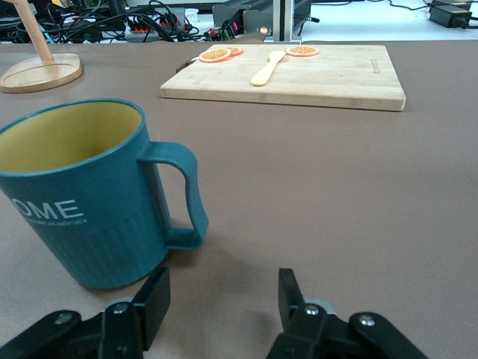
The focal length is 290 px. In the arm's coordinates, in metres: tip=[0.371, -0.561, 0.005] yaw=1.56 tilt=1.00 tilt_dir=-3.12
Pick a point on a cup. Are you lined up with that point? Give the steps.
Cup: pixel (74, 201)
Going straight down, the gripper lands at: (226, 307)
Gap right in the picture: about -0.066 m
Gap up in the picture: about 0.011 m
Picture right, in the arm's axes = (cos(yaw), sin(yaw)) = (cos(1.56), sin(1.56)) = (0.011, 1.000)
Picture up, in the arm's axes = (-sin(yaw), cos(yaw)) = (-1.000, 0.011)
Move = gap right * picture right + gap up * picture up = -0.066 * (0.011, 1.000) + 0.011 * (-1.000, 0.011) = (-0.012, -0.066) m
New position = tip + move = (0.371, -0.561) + (-0.012, -0.066) = (0.359, -0.627) m
Length of the move = sqrt((-0.012)^2 + (-0.066)^2) = 0.067 m
Lined up (within 0.02 m)? 0.067 >= 0.02, so no
